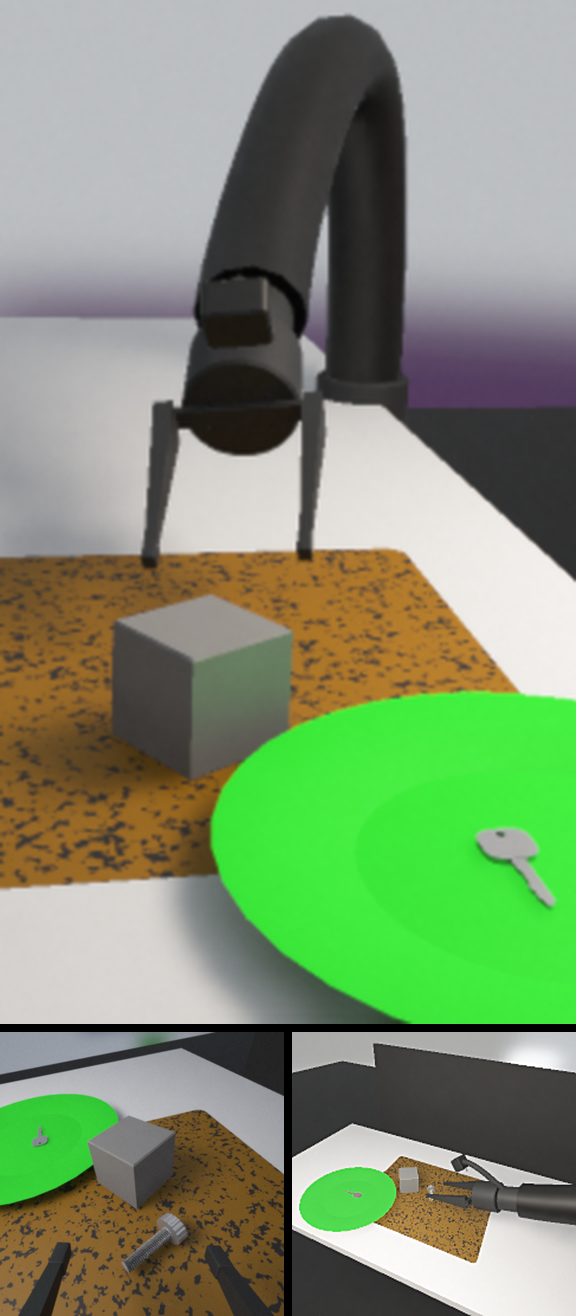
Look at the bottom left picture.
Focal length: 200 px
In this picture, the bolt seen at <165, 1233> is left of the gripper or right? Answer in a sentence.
The bolt seen at <165, 1233> is positioned to the gripper's right.

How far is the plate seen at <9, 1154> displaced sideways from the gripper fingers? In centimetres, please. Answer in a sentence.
Taken left-right from the claw, the plate seen at <9, 1154> is located 16.3 cm to the left.

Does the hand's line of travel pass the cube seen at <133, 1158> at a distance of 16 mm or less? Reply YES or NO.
NO

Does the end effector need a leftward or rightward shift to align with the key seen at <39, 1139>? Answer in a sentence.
The side of the gripper that the key seen at <39, 1139> is on is the left.

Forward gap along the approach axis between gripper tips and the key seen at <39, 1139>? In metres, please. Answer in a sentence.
Looking down the gripper's axis, the fingertips are behind the key seen at <39, 1139> by 0.197 m.

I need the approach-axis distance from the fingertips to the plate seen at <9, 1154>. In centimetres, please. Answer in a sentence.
Ignoring sideways offset, the plate seen at <9, 1154> is ahead of the fingertips along the tool axis by 17.6 cm.

